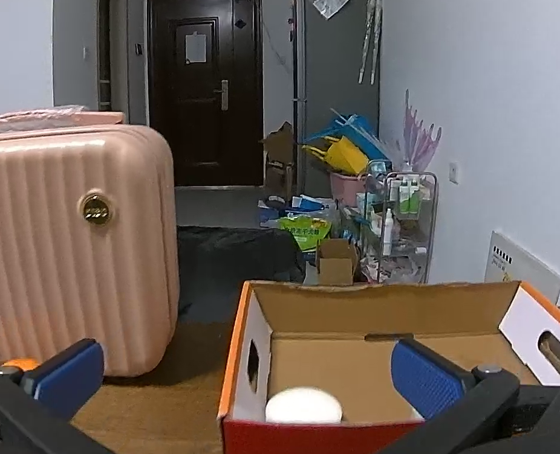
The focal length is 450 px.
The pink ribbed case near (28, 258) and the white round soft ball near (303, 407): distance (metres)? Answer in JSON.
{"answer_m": 0.27}
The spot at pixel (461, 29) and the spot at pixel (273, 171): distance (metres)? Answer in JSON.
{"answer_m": 3.07}
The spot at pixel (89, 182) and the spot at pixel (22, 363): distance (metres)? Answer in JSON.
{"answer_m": 0.17}
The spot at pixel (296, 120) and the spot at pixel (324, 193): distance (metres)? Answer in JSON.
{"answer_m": 0.52}
